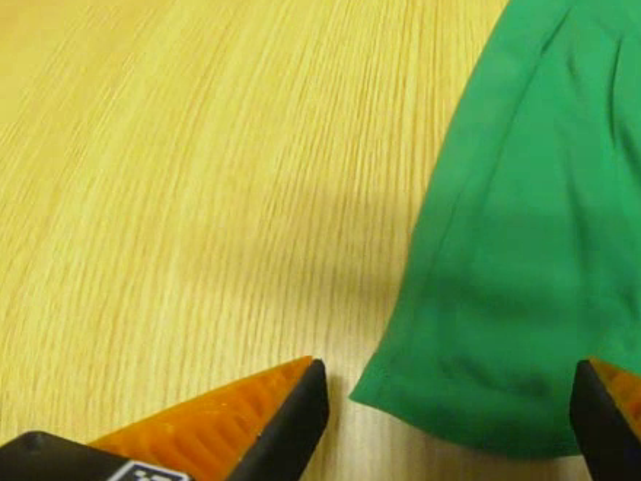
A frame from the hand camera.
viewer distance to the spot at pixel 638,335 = 13.3 cm
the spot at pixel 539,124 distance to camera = 16.7 cm
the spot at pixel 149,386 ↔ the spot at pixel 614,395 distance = 14.8 cm
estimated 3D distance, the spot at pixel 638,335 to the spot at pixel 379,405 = 9.2 cm
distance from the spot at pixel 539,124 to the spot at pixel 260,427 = 16.0 cm
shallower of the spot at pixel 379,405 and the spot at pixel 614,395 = the spot at pixel 614,395
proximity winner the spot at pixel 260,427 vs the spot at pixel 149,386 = the spot at pixel 260,427
